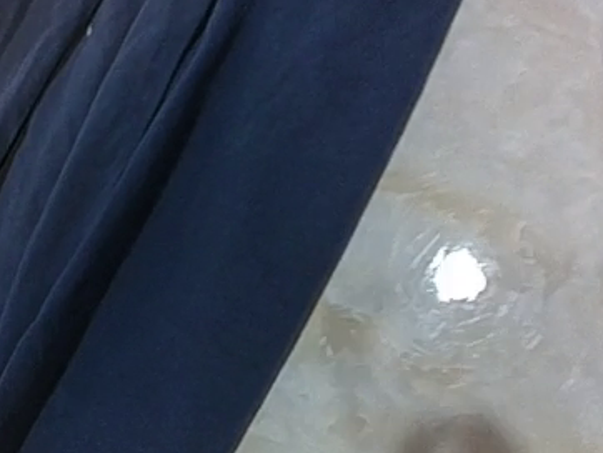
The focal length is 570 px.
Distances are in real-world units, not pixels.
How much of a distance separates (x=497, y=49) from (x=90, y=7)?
7.01 inches

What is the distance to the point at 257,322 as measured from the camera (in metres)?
0.182

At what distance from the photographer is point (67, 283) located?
193mm

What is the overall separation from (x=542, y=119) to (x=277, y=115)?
0.091 meters

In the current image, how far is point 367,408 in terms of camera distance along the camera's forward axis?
172 mm

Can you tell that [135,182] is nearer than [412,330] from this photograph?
No

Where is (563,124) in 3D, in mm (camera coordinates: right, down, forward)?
(89, -35, 177)

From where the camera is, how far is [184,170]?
0.202 m

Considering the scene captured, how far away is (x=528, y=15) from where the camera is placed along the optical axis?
0.621 ft

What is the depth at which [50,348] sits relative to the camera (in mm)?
189

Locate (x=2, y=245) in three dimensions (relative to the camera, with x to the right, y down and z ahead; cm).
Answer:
(-12.6, 0.7, 21.7)

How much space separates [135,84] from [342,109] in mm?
85

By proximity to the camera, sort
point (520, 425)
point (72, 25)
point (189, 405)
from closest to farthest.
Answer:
point (520, 425)
point (189, 405)
point (72, 25)

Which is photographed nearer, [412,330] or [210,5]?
[412,330]

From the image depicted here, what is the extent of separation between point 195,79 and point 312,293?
91mm

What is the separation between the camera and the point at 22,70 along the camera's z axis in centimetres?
24.0

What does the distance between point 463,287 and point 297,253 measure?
5.4cm

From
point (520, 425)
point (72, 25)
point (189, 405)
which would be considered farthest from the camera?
point (72, 25)

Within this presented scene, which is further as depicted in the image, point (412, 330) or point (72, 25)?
point (72, 25)

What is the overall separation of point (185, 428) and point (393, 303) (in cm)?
7.9

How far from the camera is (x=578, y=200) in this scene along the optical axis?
170mm

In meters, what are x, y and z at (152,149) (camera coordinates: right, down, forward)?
(-0.054, -0.029, 0.202)

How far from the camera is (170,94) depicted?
0.207 meters
